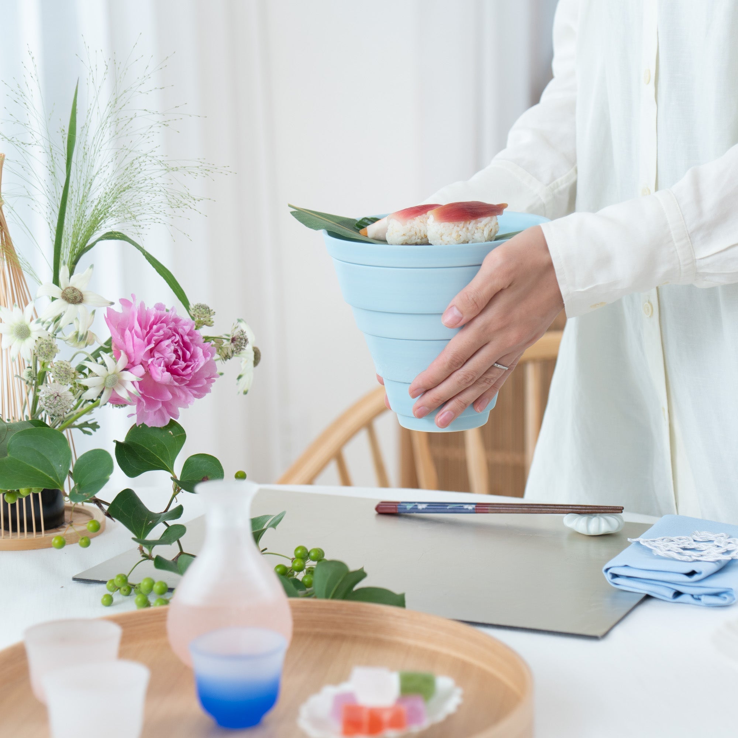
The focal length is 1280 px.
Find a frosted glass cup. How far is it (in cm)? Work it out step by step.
Position in the image: (238, 673)
Edges: (228, 727), (246, 628)
Apparent size = sqrt((246 - 228)^2 + (727 - 628)^2) = 101 px
Real size: about 6.4 cm
Depth = focal length * real size / apparent size = 1280 * 6.4 / 101 = 81.1 cm
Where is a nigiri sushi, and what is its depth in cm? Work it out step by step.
Position in the image: (463, 223)
Edges: (427, 228), (501, 214)
Apparent size = sqrt((501 - 427)^2 + (228 - 214)^2) = 75 px
Real size: about 6.6 cm
Depth = focal length * real size / apparent size = 1280 * 6.6 / 75 = 112.6 cm
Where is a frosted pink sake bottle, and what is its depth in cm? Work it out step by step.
Position in the image: (227, 574)
Edges: (190, 665), (236, 479)
Apparent size = sqrt((236 - 190)^2 + (665 - 479)^2) = 192 px
Real size: about 12.3 cm
Depth = focal length * real size / apparent size = 1280 * 12.3 / 192 = 82.0 cm
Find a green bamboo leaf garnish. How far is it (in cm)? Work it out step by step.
Position in the image: (349, 224)
Edges: (292, 215), (520, 231)
Apparent size = sqrt((520 - 292)^2 + (231 - 215)^2) = 229 px
Real size: about 21.1 cm
Depth = focal length * real size / apparent size = 1280 * 21.1 / 229 = 117.9 cm
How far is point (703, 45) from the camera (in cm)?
132.8
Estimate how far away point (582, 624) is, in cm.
102.1
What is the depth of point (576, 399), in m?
1.531
